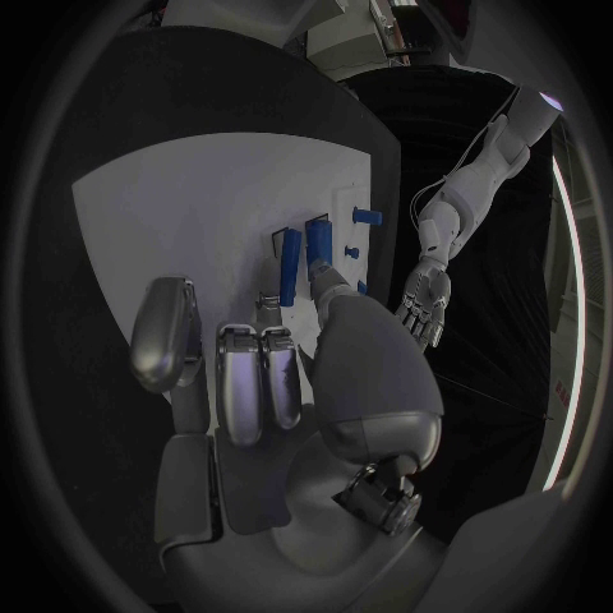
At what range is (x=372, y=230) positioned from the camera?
0.355m

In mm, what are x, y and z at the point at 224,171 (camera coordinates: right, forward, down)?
(-53, 97, -73)

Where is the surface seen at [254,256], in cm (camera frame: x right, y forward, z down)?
(-3.9, 13.5, -3.3)

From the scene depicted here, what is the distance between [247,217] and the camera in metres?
0.121

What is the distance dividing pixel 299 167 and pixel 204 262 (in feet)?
0.374

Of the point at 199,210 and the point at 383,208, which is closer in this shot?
the point at 199,210

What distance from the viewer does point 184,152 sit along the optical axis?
0.241ft

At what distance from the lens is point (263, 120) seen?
0.106 meters

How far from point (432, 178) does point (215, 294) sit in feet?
4.847

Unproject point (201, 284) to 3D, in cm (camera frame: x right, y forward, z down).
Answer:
(-6.9, 10.4, -1.2)

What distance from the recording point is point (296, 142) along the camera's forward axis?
137mm

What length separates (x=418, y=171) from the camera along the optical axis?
955 millimetres

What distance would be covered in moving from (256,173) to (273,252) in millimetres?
54

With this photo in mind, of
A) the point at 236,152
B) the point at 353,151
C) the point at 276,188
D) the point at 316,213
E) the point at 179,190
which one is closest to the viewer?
the point at 179,190

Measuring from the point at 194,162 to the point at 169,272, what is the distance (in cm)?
5.7

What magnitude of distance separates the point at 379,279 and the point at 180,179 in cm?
52.8

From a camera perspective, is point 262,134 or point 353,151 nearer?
point 262,134

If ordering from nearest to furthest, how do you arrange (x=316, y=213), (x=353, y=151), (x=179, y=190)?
(x=179, y=190) < (x=316, y=213) < (x=353, y=151)

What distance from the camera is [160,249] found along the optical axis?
0.078 meters

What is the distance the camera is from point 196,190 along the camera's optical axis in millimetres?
87

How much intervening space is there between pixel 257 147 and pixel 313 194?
3.05 inches

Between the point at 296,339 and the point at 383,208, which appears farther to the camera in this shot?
the point at 383,208

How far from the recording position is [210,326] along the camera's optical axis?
0.380 ft
